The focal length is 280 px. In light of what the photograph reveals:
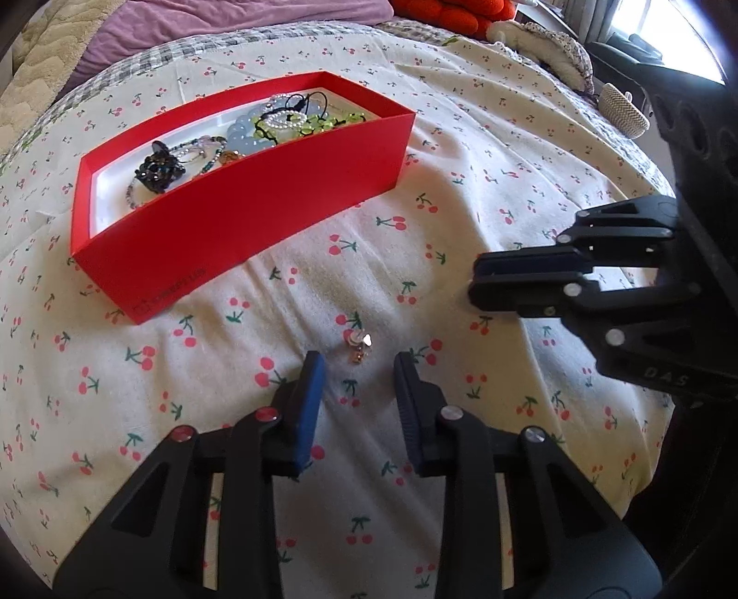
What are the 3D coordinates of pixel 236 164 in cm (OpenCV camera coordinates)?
(-4.5, -4.7, 9.2)

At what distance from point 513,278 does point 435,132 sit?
0.16 m

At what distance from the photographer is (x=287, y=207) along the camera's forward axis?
0.13 metres

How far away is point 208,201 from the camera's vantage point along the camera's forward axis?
0.312 feet

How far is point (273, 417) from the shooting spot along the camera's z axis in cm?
7.6

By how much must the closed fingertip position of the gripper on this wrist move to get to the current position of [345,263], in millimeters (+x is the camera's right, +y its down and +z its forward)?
(-6, -48, 11)

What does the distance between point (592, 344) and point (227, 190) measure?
0.15 metres

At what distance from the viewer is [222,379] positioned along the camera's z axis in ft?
0.35

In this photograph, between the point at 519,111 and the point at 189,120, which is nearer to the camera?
the point at 189,120

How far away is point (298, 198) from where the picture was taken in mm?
129

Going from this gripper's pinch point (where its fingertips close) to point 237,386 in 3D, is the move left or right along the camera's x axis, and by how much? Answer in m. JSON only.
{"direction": "left", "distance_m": 0.049}

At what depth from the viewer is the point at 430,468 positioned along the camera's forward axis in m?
0.06

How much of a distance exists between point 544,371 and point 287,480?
0.435ft

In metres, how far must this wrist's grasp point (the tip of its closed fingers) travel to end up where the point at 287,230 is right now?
0.08

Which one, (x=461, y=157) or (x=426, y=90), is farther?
(x=426, y=90)

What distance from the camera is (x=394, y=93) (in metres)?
0.26

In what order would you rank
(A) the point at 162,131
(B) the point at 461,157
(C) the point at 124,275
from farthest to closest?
(B) the point at 461,157, (A) the point at 162,131, (C) the point at 124,275

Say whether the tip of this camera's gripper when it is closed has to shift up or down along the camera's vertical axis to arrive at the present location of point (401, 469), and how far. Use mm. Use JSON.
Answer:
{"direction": "down", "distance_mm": 37}

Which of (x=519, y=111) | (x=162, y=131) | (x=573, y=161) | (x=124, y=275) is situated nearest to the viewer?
(x=124, y=275)

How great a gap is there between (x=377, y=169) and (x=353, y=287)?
0.07 meters

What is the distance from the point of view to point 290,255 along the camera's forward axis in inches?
5.47

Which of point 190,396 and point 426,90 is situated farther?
point 426,90

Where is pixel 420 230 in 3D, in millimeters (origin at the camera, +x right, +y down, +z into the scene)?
(37, -35, 158)

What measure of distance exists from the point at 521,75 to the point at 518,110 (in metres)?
0.16

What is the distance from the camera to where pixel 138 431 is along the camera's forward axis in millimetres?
84

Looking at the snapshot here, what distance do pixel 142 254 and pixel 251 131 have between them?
8.5cm

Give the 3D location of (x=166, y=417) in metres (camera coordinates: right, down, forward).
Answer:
(-0.081, 0.054, 0.092)
